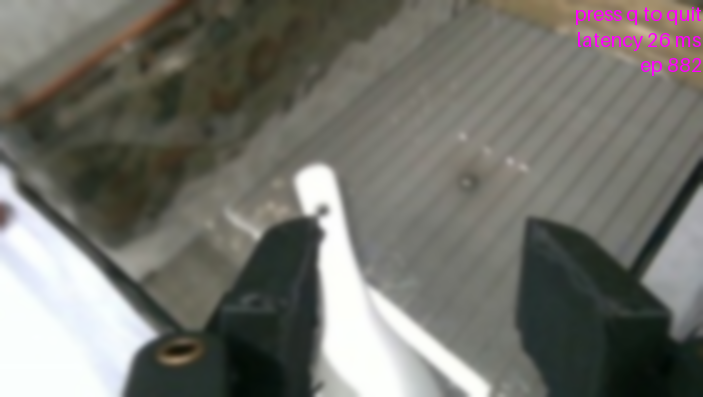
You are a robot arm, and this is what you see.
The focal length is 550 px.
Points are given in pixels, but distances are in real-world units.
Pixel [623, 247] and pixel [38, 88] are 30.6 centimetres apart.
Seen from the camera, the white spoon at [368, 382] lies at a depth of 16.8 centimetres.
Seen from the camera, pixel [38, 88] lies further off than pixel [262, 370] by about 23.9 centimetres.
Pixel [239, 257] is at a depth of 22.5 centimetres.
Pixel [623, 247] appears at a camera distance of 20.8 centimetres.
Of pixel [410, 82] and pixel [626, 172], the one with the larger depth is pixel [410, 82].
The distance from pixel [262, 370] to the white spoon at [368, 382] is 10.7 centimetres.
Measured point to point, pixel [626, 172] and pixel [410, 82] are 11.1 centimetres apart.
